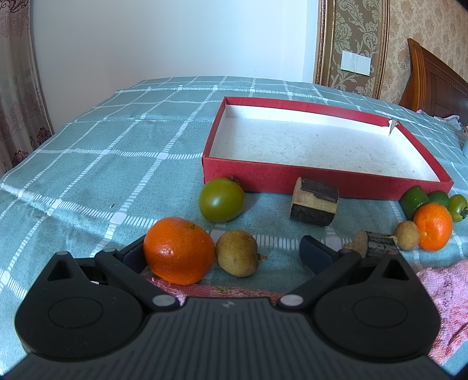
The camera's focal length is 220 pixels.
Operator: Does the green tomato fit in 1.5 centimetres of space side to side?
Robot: no
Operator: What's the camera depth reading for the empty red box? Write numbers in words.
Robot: seventeen centimetres
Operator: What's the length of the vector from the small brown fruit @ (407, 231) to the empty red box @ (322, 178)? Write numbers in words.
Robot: nine centimetres
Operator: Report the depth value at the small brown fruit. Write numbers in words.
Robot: thirteen centimetres
